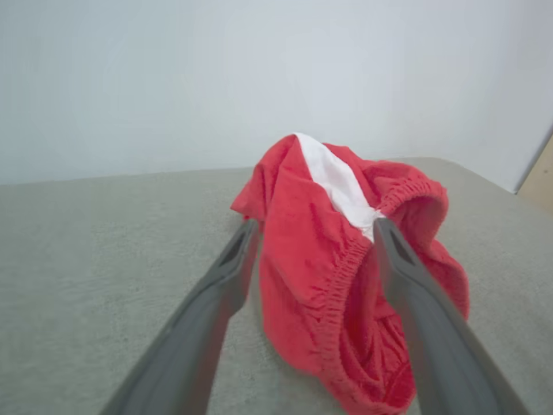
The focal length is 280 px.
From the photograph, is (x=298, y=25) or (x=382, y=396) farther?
(x=298, y=25)

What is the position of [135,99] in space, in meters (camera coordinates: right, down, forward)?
(-0.231, -0.178, 0.494)

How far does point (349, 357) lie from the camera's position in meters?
0.16

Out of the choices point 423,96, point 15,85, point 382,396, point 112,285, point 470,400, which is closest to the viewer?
point 470,400

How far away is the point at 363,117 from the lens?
2.143ft

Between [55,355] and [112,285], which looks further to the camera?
[112,285]

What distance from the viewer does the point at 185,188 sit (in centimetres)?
36.1

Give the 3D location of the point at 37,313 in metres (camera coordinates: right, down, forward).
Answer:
(-0.162, 0.072, 0.198)

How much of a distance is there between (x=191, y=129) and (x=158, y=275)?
14.81 inches

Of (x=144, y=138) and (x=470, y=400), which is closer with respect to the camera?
(x=470, y=400)

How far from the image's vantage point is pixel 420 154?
0.77 m

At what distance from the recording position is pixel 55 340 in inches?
7.25

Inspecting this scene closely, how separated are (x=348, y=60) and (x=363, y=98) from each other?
92 millimetres

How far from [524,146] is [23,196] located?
1.30 meters

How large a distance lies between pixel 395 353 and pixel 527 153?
1.14m

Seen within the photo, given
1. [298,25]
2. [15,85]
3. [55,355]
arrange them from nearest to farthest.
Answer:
[55,355], [15,85], [298,25]

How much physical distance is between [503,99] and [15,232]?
1.07 m

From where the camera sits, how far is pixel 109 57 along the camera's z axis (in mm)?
455

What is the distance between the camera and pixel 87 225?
11.00 inches

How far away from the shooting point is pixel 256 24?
492mm

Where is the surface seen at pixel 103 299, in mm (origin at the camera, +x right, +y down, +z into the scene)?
(-125, 67, 212)

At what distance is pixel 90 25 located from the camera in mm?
428

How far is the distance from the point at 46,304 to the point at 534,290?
0.47 m
